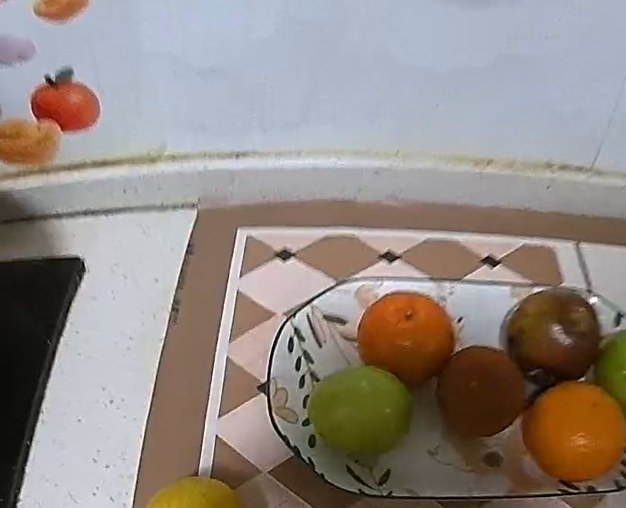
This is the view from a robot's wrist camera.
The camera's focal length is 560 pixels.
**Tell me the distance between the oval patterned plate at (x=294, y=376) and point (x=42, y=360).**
It's about 7.9 in.

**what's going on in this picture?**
a patterned dish holding several round fruits sits on a brown and white diamond-patterned surface on a counter, next to a pale wall with fruit pictures on it.

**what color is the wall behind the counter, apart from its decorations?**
the wall is a pale bluish white.

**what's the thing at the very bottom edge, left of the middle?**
a round yellow fruit, partly cut off

